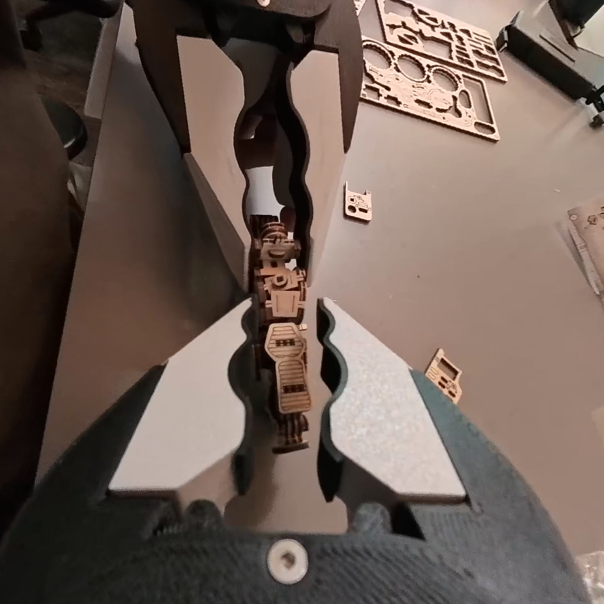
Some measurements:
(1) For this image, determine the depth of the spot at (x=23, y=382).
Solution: About 150 mm
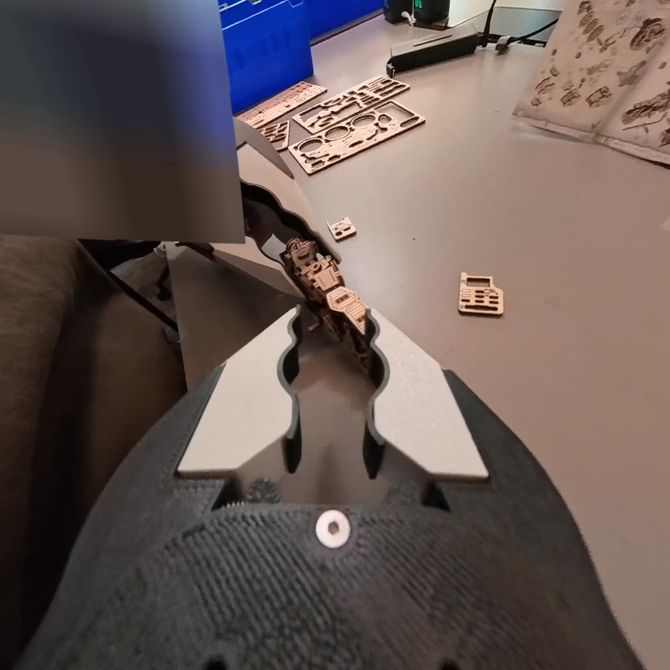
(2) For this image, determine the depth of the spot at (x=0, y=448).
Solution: About 119 mm
